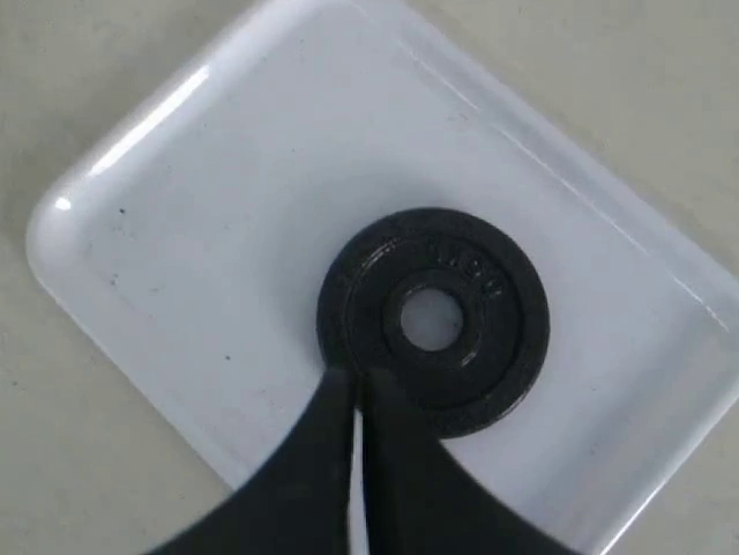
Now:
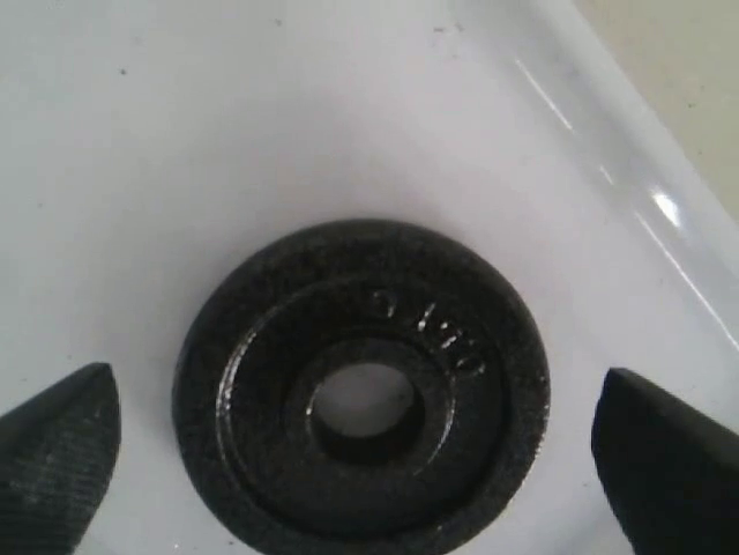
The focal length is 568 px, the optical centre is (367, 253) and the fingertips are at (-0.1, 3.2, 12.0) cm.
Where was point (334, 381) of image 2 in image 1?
[412, 310]
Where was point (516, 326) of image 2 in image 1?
[518, 258]
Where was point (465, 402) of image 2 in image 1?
[494, 313]
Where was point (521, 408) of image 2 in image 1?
[528, 307]
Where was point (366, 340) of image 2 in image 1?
[429, 270]
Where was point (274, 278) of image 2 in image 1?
[374, 235]
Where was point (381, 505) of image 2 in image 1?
[448, 384]
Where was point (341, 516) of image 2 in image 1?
[423, 392]
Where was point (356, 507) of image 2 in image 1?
[432, 385]
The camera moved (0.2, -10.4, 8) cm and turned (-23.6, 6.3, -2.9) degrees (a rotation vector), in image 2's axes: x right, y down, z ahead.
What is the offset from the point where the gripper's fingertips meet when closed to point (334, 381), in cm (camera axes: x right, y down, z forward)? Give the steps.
Same point in image 1: (412, 310)
Lens distortion: small
With the camera's turn undone = (412, 310) rotated by (23.6, -6.3, 2.9) degrees = (352, 71)
Shift in y = 71 - 381 = -310 px
Pixels from centre = 71 - 253 = -182 px
Depth = (focal length * move down - pixels from centre * move ahead) / shift = (568 * (-10.4) - (-182) * 8) / (-310) = (-5907.2 - (-1456)) / (-310) = -4451.2 / (-310) = 14.4 cm
Right of the camera = (x - centre x) * depth / focal length = (334 - 367) * 14.4 / 568 = -0.8 cm
Down from the camera = (y - centre y) * depth / focal length = (381 - 253) * 14.4 / 568 = 3.2 cm
Offset = (right, down, depth) - fingertips = (-0.8, 3.2, 14.4) - (-0.1, 3.2, 12.0) = (-0.7, 0.0, 2.4) cm
Is that point where the fingertips would close? no
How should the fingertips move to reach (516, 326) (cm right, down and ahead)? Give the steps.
Same point in image 1: (518, 258)
Lens distortion: small
With the camera's turn undone = (518, 258) rotated by (23.6, -6.3, 2.9) degrees = (467, 20)
Shift in y = 20 - 326 = -306 px
Pixels from centre = 20 - 253 = -233 px
Depth = (focal length * move down - pixels from centre * move ahead) / shift = (568 * (-10.4) - (-233) * 8) / (-306) = (-5907.2 - (-1864)) / (-306) = -4043.2 / (-306) = 13.2 cm
Right of the camera = (x - centre x) * depth / focal length = (516 - 367) * 13.2 / 568 = 3.5 cm
Down from the camera = (y - centre y) * depth / focal length = (326 - 253) * 13.2 / 568 = 1.7 cm
Offset = (right, down, depth) - fingertips = (3.5, 1.7, 13.2) - (-0.1, 3.2, 12.0) = (3.6, -1.5, 1.2) cm
Is that point where the fingertips would close? no
